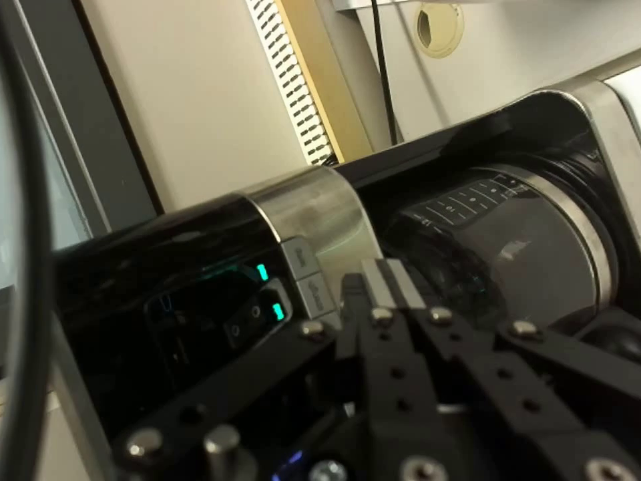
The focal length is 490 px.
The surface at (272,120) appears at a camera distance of 61.1 centimetres.
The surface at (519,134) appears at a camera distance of 33.8 centimetres.
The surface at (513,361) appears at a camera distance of 10.4 centimetres.
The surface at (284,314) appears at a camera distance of 18.9 centimetres.
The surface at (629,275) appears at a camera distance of 30.4 centimetres.
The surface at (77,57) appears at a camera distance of 49.0 centimetres.
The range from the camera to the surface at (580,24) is 45.8 centimetres.
